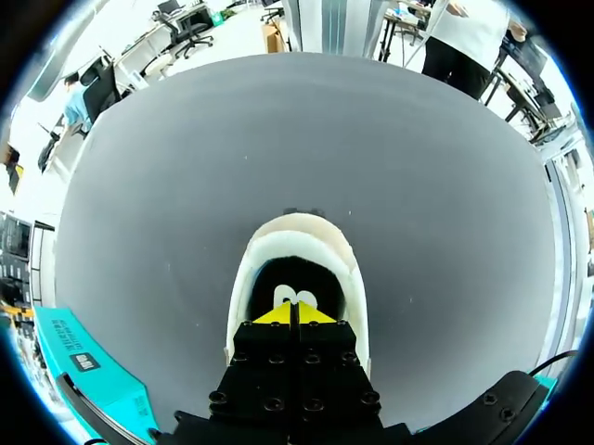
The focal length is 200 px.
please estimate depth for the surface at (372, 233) Somewhere near 19.6 cm.
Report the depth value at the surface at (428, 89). Estimated at 25.0 cm.
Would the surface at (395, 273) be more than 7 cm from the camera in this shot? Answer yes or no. yes
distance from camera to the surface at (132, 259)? The surface at (132, 259) sits about 21.2 cm away.
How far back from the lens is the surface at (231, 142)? 23.7 cm or so.
